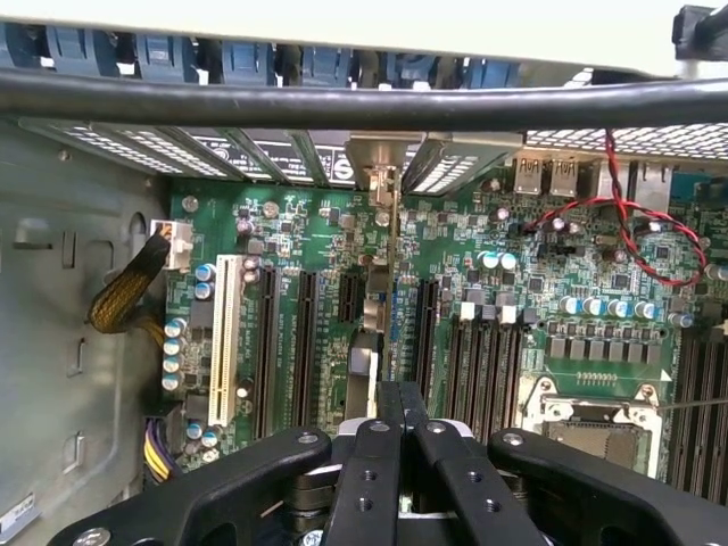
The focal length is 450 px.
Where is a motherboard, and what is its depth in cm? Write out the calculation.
Pixel: (537, 330)
Edge pixels: (167, 314), (715, 326)
Size in the image = sqrt((715 - 167)^2 + (326 - 314)^2) = 548 px
Real size: about 28.8 cm
Distance = focal length * real size / size in the image = 450 * 28.8 / 548 = 23.6 cm
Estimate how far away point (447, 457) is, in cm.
9.6
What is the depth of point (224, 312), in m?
0.23
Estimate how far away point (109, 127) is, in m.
0.13
